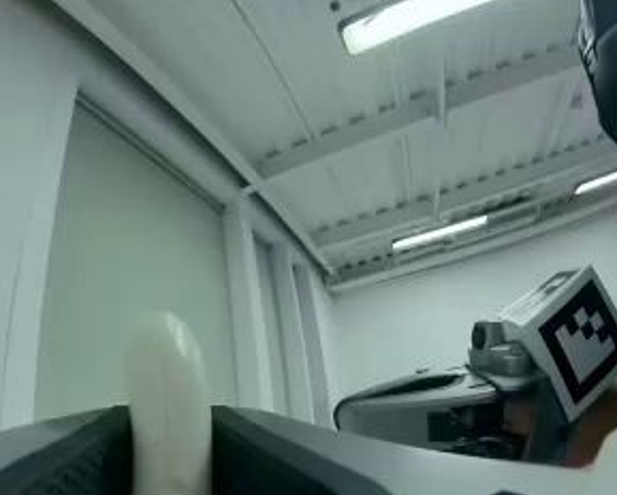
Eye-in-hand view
Q: Depth estimate for the spot at pixel (353, 167), please. Measure in metres. Answer in a sentence.
A: Relative to the camera, the spot at pixel (353, 167) sits at a depth of 3.29 m.
Q: Need depth of the spot at pixel (178, 274) from the camera. Measure in metres. Answer in a sentence.
A: The depth at the spot at pixel (178, 274) is 1.77 m.
Q: Which has the larger distance to the camera, the spot at pixel (336, 137) or the spot at pixel (238, 52)? Answer in a sentence.
A: Depth comparison of the spot at pixel (336, 137) and the spot at pixel (238, 52): the farther is the spot at pixel (336, 137).
